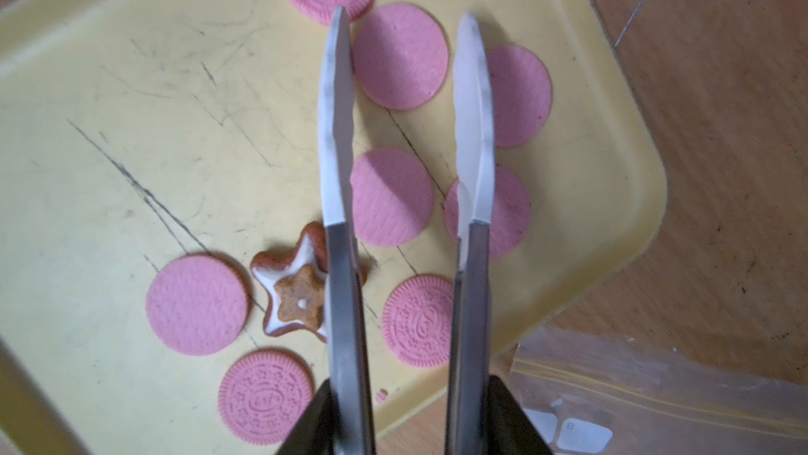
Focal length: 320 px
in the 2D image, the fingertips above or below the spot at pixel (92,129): below
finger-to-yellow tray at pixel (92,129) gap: 163 mm
